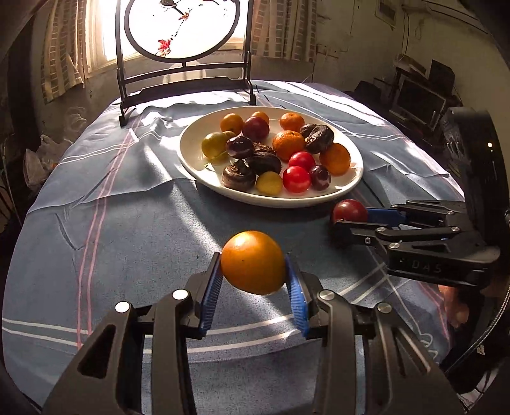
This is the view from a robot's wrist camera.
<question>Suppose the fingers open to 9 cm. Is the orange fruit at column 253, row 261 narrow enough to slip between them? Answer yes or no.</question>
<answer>yes</answer>
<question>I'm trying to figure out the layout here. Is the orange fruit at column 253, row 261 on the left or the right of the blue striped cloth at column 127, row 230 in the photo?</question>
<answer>right</answer>
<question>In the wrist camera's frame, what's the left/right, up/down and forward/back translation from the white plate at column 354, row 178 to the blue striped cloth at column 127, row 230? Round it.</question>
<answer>left by 25 cm, down by 6 cm, back by 4 cm</answer>
